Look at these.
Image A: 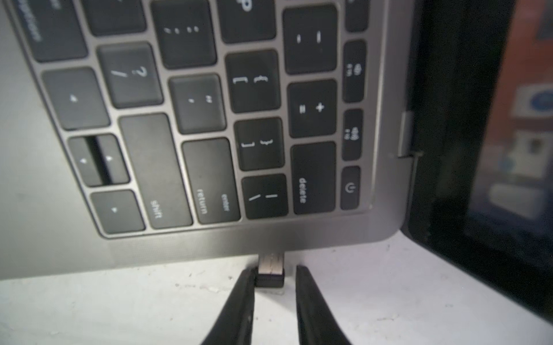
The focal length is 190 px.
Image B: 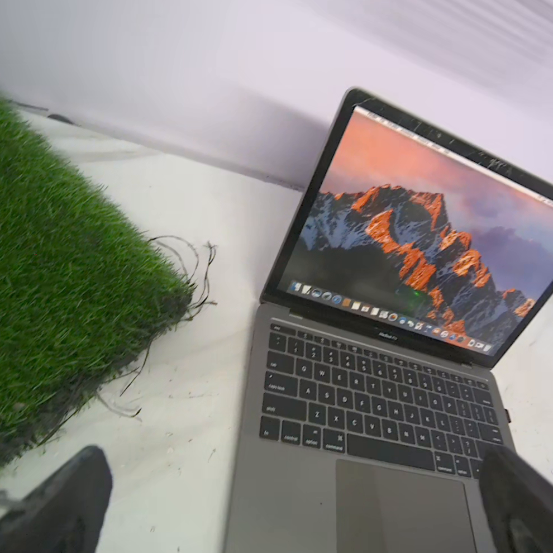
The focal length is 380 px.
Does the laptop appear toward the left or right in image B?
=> Right.
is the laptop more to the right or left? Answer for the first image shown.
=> Left.
